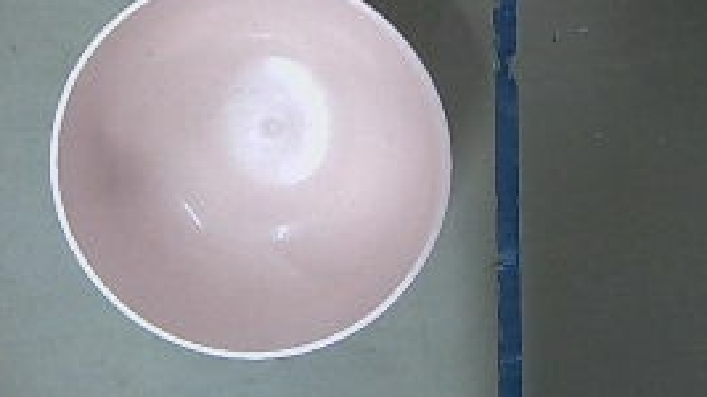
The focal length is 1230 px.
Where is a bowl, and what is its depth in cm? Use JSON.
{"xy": [252, 165], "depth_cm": 52.1}
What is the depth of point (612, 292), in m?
0.534
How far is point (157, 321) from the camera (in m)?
0.473
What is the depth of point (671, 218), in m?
0.529
